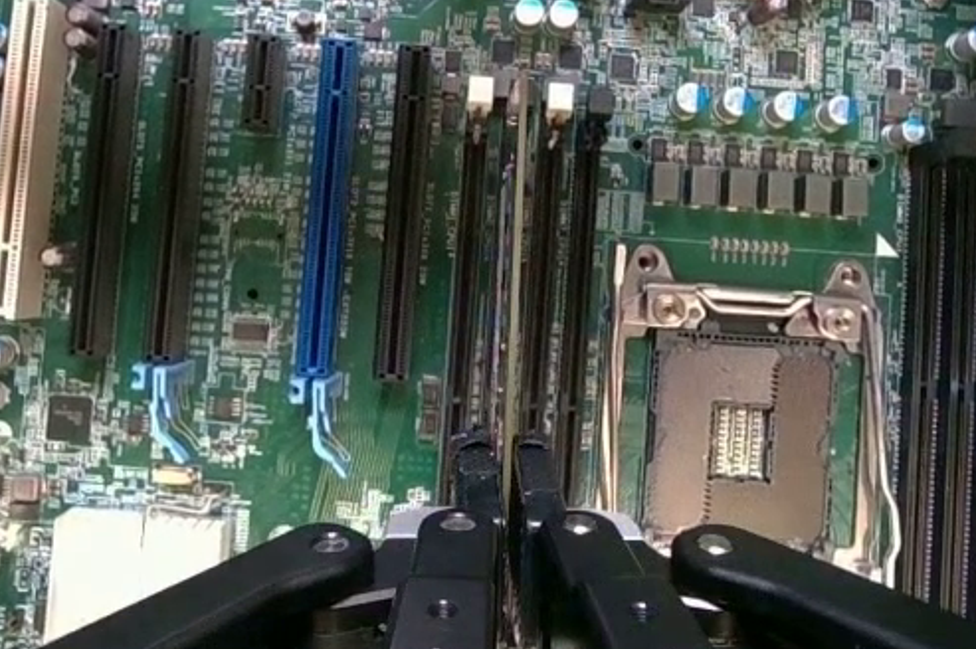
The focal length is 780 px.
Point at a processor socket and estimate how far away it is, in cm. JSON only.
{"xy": [737, 414], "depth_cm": 20.9}
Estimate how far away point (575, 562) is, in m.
0.101
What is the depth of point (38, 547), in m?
0.209
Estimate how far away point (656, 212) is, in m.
0.214
